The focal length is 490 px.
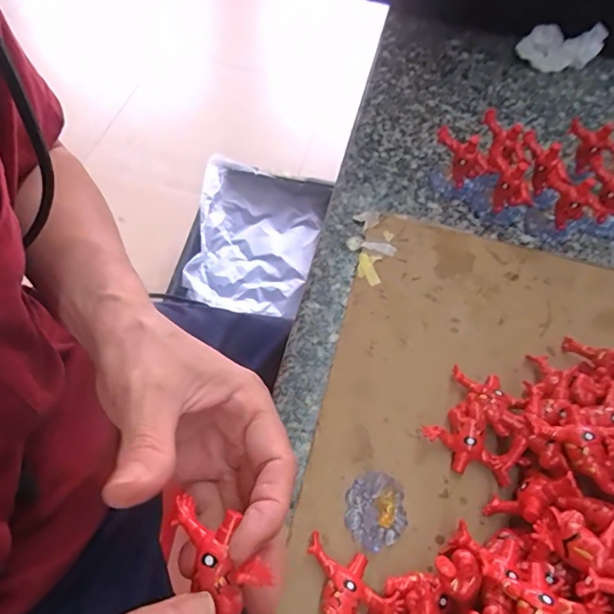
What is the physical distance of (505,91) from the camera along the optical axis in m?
0.493

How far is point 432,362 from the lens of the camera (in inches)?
12.37

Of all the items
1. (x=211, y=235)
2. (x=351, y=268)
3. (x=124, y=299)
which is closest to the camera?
(x=124, y=299)

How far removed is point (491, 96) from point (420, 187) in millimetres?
154

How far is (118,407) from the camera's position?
188 millimetres

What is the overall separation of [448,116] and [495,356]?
0.249m

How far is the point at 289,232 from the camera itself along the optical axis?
3.719ft

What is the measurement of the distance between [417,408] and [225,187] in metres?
0.964

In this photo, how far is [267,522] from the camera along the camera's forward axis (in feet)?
0.566

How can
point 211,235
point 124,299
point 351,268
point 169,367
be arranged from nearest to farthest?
point 169,367 < point 124,299 < point 351,268 < point 211,235

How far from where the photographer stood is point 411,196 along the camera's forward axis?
0.401 m

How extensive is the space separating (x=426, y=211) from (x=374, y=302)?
0.104m

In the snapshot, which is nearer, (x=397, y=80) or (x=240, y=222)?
(x=397, y=80)

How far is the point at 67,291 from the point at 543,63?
1.639 feet

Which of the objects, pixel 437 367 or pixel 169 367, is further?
pixel 437 367

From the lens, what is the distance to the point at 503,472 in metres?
0.269

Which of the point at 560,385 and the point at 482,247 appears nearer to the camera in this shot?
the point at 560,385

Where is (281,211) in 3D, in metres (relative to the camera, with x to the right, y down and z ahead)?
(-0.062, -0.224, 1.165)

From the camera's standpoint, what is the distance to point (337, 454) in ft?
0.902

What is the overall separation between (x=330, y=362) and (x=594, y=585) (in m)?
0.167

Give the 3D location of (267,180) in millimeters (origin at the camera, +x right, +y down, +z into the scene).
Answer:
(-97, -300, 1181)

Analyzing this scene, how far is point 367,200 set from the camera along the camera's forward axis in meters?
0.393

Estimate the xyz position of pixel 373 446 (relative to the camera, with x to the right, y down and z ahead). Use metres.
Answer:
(0.038, 0.079, 0.280)
